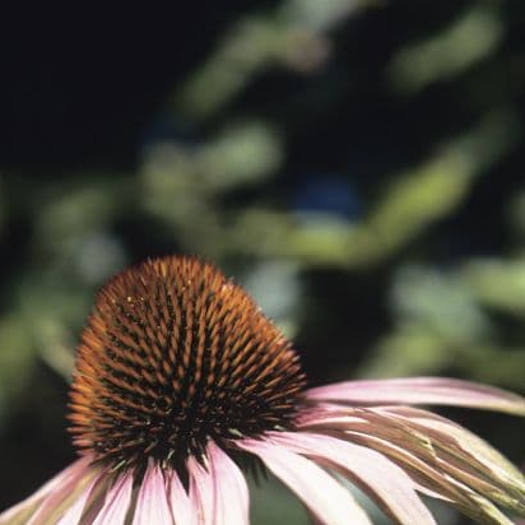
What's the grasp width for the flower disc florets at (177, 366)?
Approx. 0.032 m.
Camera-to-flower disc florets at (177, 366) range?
Approx. 0.269 m.
